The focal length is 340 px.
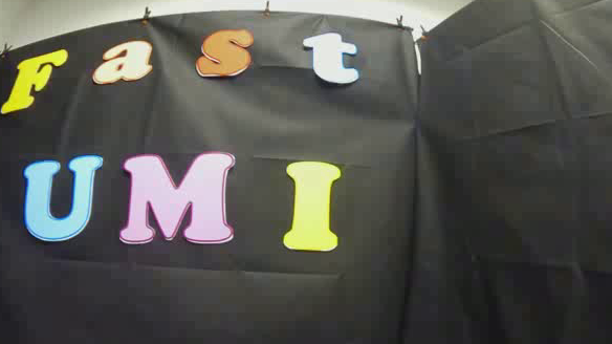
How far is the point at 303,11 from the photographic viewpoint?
51.59 inches

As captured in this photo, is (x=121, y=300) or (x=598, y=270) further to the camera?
(x=121, y=300)

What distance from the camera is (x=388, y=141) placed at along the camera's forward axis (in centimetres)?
115.8

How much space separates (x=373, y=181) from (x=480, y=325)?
23.64 inches

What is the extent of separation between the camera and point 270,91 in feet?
3.79

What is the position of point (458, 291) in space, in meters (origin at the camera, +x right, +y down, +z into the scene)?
(0.430, 0.358, 0.834)

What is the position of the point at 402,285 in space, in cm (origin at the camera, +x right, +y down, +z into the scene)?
(31.6, 40.8, 101.4)

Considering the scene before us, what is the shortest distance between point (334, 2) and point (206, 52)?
61.4 cm

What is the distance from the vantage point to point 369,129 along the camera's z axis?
1162 millimetres

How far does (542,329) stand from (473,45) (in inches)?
39.04

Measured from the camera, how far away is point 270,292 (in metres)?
0.93

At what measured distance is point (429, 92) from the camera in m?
1.18

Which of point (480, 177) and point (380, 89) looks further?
point (380, 89)

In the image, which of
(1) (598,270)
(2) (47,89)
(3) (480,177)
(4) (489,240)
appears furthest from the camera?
(2) (47,89)

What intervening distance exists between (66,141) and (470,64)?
4.496 feet

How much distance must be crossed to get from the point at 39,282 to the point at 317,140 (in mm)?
1067

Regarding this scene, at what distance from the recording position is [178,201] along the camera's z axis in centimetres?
99.1

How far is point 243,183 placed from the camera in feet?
3.41

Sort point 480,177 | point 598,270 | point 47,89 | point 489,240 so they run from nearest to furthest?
point 598,270, point 489,240, point 480,177, point 47,89

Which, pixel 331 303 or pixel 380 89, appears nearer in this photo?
pixel 331 303

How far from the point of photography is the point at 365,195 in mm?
1083

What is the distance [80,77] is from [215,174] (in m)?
0.76

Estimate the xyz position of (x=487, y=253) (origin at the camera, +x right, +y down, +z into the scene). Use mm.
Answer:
(475, 216, 782)
